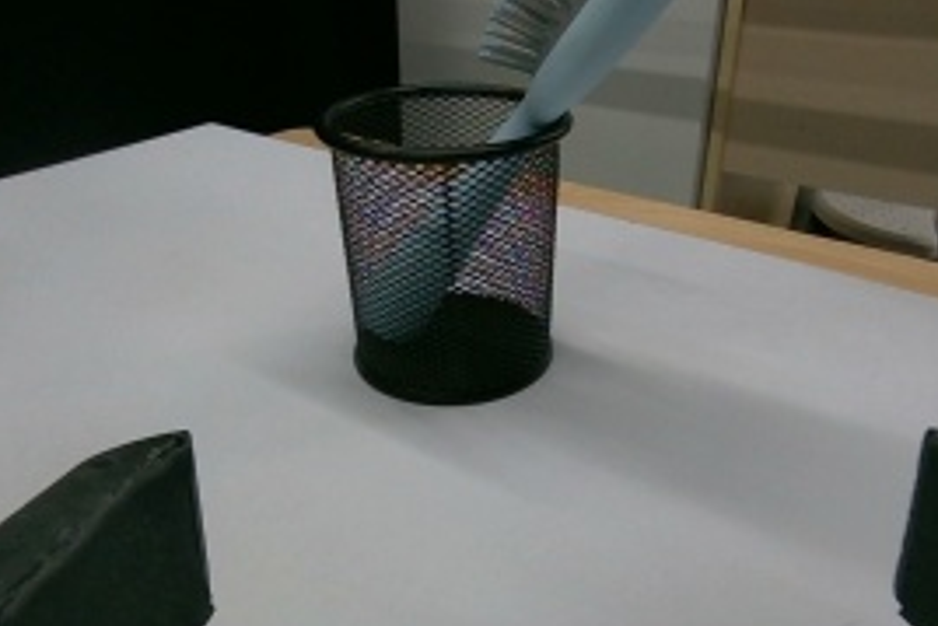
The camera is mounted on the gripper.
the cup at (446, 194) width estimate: 7.6 centimeters
